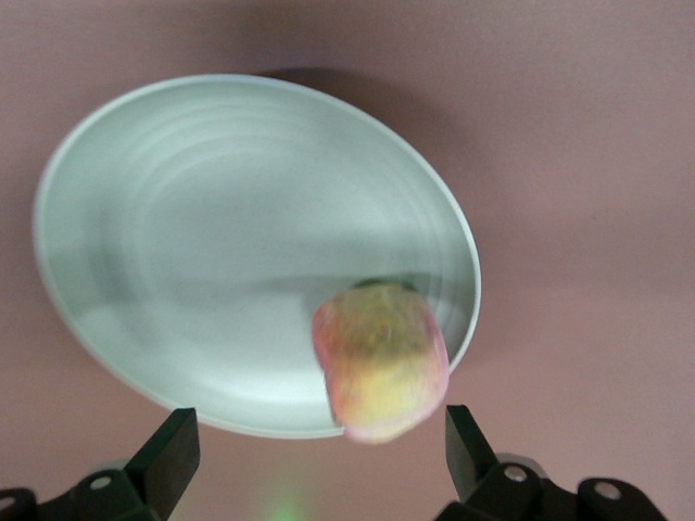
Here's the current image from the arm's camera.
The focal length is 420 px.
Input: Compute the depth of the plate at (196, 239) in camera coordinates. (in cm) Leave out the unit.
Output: 22.5
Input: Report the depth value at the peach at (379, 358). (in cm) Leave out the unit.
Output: 18.9
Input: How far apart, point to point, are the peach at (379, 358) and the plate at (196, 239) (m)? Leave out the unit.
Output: 0.117
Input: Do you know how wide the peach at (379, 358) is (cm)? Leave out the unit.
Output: 6.0
